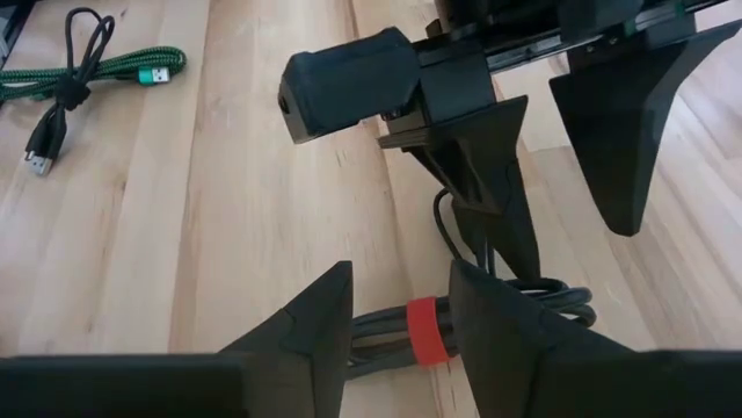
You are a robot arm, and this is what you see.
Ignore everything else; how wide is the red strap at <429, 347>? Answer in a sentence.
I'd say 0.013 m.

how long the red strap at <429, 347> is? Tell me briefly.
Around 0.028 m, longest side.

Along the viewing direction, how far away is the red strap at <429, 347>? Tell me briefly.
Roughly 0.163 m from the viewpoint.

